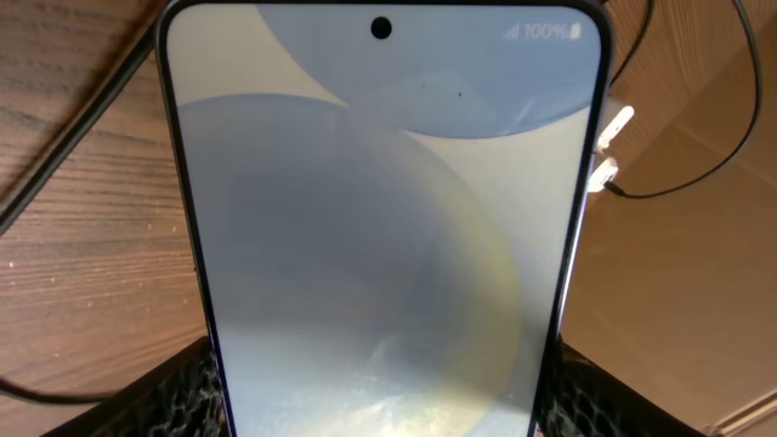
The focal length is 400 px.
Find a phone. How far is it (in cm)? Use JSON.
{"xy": [384, 123], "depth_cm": 6.9}
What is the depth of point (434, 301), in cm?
8.1
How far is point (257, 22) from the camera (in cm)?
6.3
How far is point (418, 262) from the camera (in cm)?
7.8
